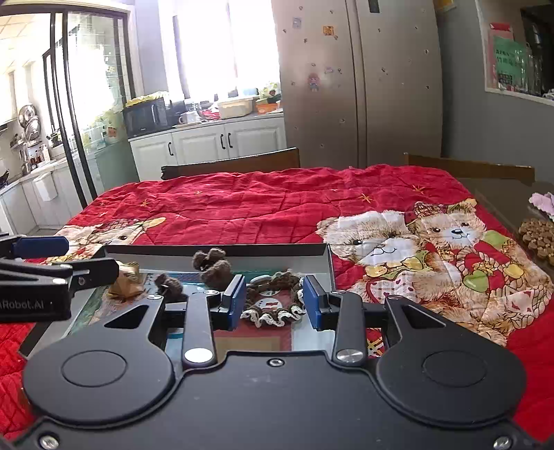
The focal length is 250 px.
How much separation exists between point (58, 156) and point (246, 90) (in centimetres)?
267.6

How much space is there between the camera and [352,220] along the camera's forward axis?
376 mm

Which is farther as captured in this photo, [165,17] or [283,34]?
[165,17]

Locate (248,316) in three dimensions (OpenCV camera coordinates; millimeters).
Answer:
(-25, 93, 229)

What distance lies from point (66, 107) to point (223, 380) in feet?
6.86

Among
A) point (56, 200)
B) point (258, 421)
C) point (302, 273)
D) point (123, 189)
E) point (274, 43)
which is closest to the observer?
point (258, 421)

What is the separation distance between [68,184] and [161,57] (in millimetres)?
1530

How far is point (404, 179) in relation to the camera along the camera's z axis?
0.49 m

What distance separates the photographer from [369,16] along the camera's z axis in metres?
0.96

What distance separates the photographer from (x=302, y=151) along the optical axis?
1385 millimetres

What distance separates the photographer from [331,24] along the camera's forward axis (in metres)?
1.02

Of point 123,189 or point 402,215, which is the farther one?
point 123,189

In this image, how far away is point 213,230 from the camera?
0.41 meters

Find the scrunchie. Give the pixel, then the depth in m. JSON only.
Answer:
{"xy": [274, 305], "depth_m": 0.248}

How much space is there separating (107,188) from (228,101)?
122.1cm

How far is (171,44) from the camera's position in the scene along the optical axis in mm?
1838

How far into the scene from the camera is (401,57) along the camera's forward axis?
1.05 meters

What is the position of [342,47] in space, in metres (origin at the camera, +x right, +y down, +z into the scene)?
(0.345, -0.869, 1.079)
